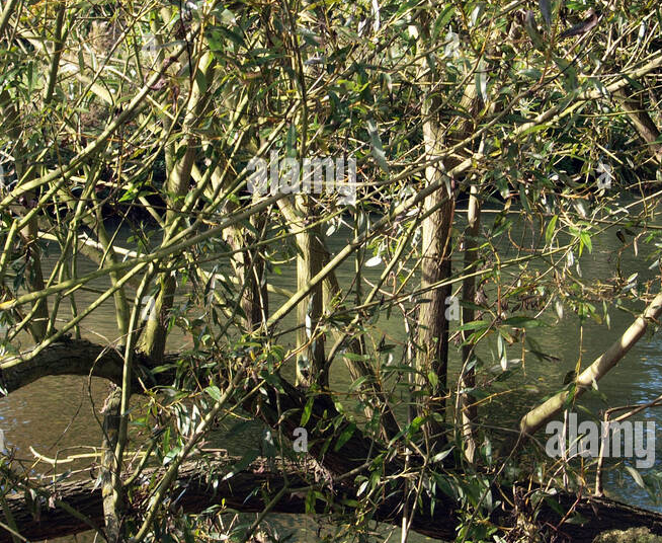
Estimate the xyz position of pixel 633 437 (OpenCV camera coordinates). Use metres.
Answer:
(1.33, 0.73, 4.63)

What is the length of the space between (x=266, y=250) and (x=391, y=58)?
44.7 inches

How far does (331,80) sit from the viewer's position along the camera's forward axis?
2694 millimetres

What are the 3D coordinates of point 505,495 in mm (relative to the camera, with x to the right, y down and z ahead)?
(724, 930, 4350)

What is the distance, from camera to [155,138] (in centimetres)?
330

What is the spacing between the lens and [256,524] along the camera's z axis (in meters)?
3.36

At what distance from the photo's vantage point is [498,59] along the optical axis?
10.1 ft

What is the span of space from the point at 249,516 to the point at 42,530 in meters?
0.78

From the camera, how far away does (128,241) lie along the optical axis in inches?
146

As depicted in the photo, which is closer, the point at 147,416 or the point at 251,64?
the point at 251,64

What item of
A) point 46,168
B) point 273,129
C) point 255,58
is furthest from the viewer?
point 46,168

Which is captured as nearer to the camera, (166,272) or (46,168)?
(166,272)

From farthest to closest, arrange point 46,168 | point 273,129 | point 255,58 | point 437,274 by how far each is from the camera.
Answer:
point 437,274
point 46,168
point 273,129
point 255,58

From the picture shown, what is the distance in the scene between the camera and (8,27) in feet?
9.25

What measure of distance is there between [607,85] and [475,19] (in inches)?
21.5

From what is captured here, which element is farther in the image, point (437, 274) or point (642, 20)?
point (437, 274)

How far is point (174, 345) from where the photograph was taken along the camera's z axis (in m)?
8.70

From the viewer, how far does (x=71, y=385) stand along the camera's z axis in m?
10.7

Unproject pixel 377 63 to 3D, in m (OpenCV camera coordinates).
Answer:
(0.13, -0.61, 2.98)

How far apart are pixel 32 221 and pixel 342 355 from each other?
3.69 feet

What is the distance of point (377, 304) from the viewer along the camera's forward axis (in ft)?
11.1

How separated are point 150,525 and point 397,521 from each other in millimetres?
1731

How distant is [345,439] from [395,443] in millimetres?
205
